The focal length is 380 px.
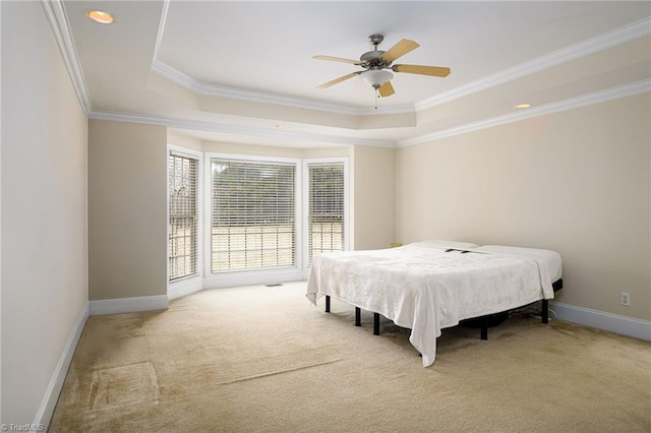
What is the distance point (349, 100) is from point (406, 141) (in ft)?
5.48

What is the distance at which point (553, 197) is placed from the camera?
4301 mm

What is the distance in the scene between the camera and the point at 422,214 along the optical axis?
609cm

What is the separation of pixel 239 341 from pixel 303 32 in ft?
9.13

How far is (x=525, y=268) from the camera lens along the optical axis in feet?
12.3

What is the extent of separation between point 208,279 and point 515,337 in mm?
4300

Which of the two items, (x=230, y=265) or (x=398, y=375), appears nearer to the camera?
(x=398, y=375)

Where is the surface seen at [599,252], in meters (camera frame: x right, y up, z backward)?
(2.80, -0.37, -3.91)

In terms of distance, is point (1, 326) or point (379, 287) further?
point (379, 287)

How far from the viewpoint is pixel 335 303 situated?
495 centimetres

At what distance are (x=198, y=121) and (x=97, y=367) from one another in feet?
10.4

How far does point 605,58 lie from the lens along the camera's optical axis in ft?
10.7

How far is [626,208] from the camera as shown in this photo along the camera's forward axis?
12.2 feet

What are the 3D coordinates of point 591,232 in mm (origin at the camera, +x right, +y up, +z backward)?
(2763, -164, -3979)

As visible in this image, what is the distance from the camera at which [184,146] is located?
5449 mm

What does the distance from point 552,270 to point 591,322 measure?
68 centimetres

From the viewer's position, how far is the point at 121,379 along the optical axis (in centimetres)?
276

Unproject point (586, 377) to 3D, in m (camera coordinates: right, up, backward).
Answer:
(1.89, -1.17, -2.78)

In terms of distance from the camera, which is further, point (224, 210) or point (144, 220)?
point (224, 210)

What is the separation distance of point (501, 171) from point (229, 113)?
137 inches

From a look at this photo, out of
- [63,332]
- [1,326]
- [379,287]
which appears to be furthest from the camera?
[379,287]

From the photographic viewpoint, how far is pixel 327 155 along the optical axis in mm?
6496

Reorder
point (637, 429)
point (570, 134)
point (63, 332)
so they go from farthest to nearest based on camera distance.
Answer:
1. point (570, 134)
2. point (63, 332)
3. point (637, 429)
